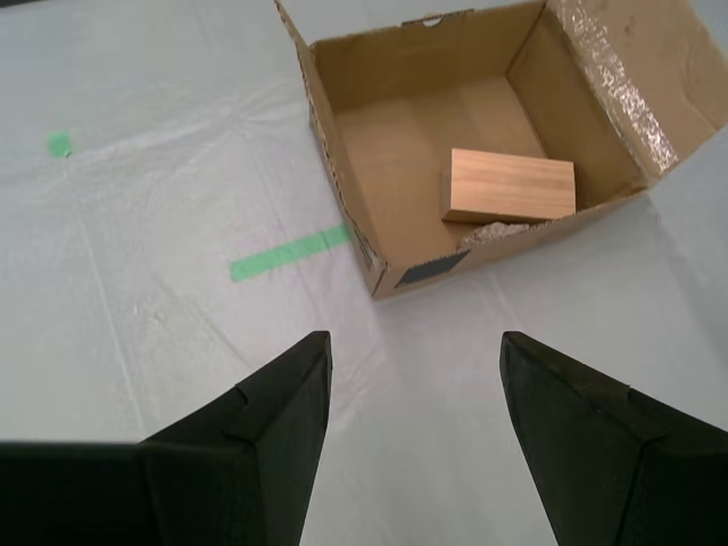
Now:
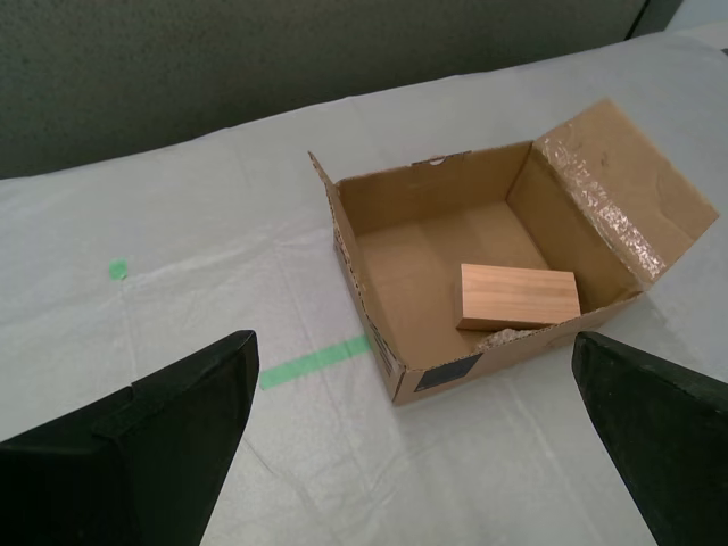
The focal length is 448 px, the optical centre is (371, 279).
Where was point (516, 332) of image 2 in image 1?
[506, 227]
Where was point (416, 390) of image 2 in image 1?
[397, 286]
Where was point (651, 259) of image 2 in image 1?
[663, 151]
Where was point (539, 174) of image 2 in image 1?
[549, 43]
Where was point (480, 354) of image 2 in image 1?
[467, 251]
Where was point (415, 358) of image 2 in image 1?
[397, 254]
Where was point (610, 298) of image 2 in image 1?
[609, 193]
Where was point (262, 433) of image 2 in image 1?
[235, 326]
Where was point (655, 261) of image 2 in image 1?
[667, 153]
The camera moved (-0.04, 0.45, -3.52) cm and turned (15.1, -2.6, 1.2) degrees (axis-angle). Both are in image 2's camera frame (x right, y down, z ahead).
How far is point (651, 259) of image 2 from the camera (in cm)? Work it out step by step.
In image 1: (663, 151)
Lens distortion: small
Corrected for the turn = (663, 151) rotated by (-15.1, 2.6, -1.2) degrees = (679, 264)
Parallax in x = 679 - 651 = 28 px
Pixels from centre = 679 - 371 = 308 px
Depth = (focal length × move right - pixels from centre × move ahead) / parallax = (448 × (-0.04) - 308 × (-3.52)) / 28 = (-17.92 - (-1084.16)) / 28 = 1066.24 / 28 = 38.1 cm
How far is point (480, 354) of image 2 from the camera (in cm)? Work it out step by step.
In image 1: (467, 251)
Lens distortion: small
Corrected for the turn = (467, 251) rotated by (-15.1, 2.6, -1.2) degrees = (491, 368)
Parallax in y = 368 - 354 = 14 px
Pixels from centre = 368 - 279 = 89 px
Depth = (focal length × move down - pixels from centre × move ahead) / parallax = (448 × 0.45 - 89 × (-3.52)) / 14 = (201.6 - (-313.28)) / 14 = 514.88 / 14 = 36.8 cm
